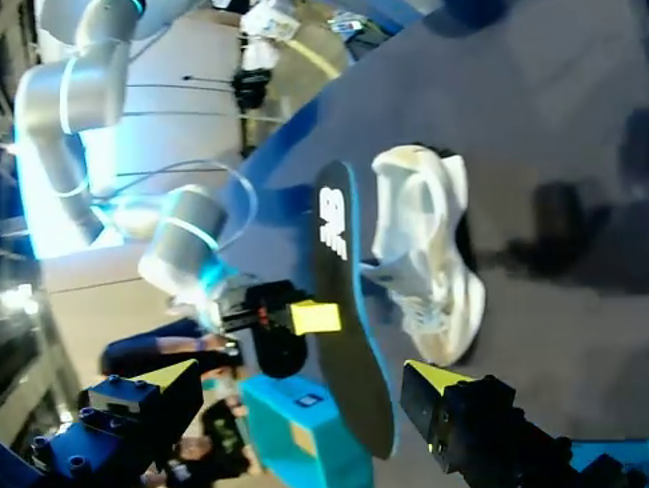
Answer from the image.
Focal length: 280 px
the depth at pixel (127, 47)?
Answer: 279 mm
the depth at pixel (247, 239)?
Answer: 872 mm
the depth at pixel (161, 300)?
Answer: 1946 mm
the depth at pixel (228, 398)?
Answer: 1631 mm
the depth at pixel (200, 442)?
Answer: 1469 mm
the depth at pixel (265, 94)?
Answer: 2140 mm
